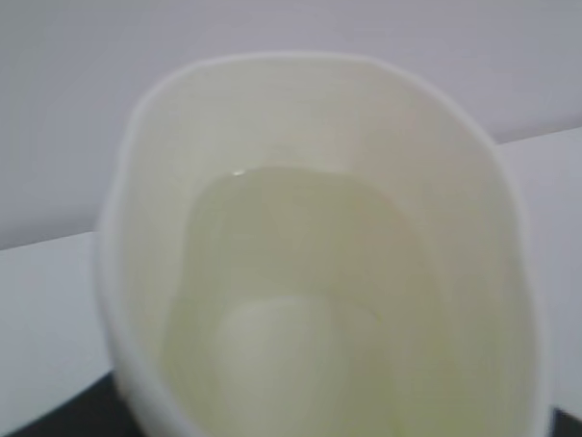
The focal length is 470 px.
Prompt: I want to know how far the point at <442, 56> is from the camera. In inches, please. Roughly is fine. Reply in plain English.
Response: Depth: 17 inches.

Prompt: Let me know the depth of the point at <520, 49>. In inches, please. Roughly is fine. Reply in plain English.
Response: Maybe 18 inches.

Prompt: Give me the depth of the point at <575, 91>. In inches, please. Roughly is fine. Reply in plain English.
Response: Close to 21 inches.

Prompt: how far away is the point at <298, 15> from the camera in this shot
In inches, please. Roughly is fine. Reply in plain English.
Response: Looks like 14 inches.

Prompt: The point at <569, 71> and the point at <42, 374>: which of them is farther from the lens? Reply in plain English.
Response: The point at <569, 71> is deeper.

